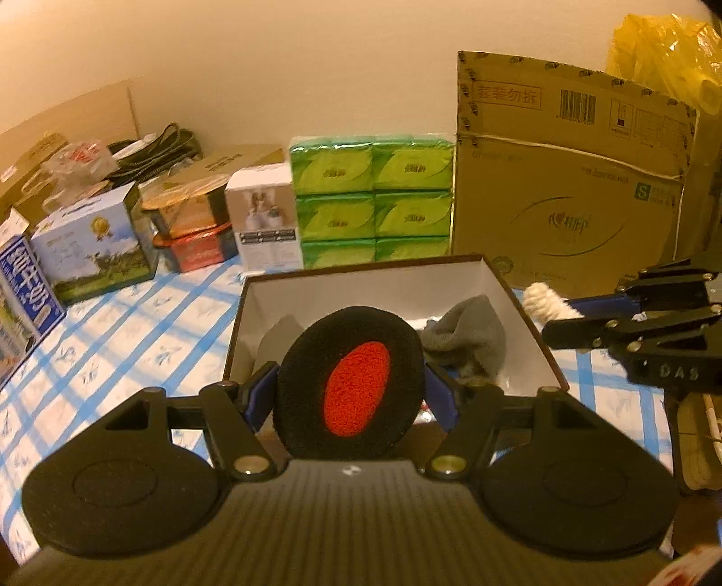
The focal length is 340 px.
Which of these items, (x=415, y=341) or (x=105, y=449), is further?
(x=415, y=341)

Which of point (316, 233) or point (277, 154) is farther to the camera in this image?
point (277, 154)

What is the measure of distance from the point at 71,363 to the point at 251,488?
26.30 inches

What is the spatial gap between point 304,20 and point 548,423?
120.6 cm

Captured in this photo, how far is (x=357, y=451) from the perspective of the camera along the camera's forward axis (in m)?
0.126

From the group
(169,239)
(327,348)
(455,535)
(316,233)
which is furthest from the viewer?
(169,239)

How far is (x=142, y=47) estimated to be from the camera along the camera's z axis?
1029mm

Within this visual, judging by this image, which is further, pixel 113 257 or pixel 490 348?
pixel 113 257

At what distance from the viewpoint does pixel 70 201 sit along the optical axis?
30.81 inches

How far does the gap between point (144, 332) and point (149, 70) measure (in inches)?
52.91

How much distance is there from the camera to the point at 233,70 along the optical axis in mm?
1020

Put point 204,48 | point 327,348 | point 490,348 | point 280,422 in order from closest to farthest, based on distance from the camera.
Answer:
1. point 280,422
2. point 327,348
3. point 490,348
4. point 204,48

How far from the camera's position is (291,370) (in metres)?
0.141

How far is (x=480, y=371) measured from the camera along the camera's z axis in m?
0.364

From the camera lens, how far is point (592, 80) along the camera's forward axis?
1.001 feet

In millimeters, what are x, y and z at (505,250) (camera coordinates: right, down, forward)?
(265, -61, 534)

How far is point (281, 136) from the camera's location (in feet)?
3.747

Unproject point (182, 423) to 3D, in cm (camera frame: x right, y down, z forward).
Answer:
(-5.0, 4.1, 8.5)

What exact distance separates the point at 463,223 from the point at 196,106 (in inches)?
48.29

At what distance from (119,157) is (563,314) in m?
1.442

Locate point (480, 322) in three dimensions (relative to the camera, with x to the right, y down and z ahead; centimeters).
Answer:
(14.5, 4.0, 35.8)

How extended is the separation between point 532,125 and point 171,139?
133.3 cm

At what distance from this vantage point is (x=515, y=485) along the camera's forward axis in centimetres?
5.0
